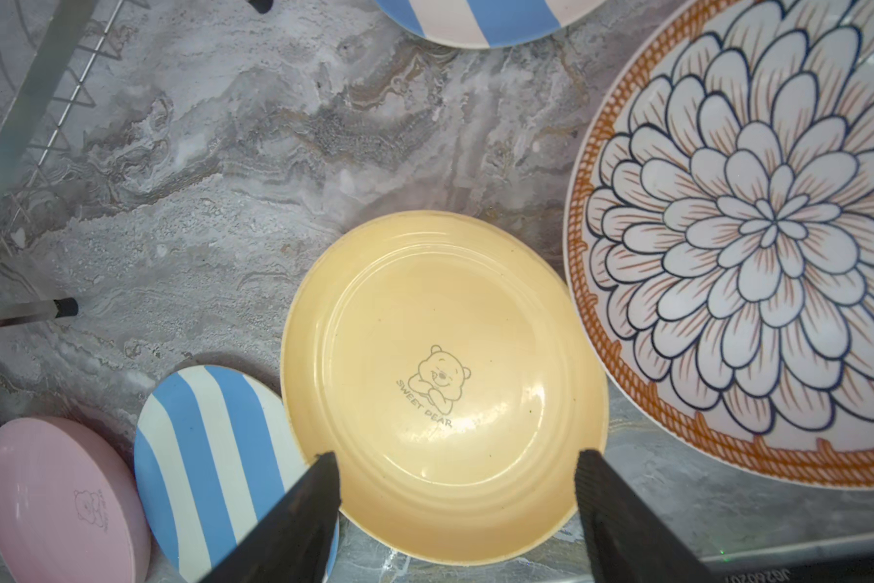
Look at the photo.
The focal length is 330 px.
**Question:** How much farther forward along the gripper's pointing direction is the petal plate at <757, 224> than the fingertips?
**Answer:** Looks like 9.9cm.

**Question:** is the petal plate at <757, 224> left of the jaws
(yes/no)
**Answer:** no

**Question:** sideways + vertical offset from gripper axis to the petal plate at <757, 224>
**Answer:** Go 15.1cm to the right and 3.9cm up.

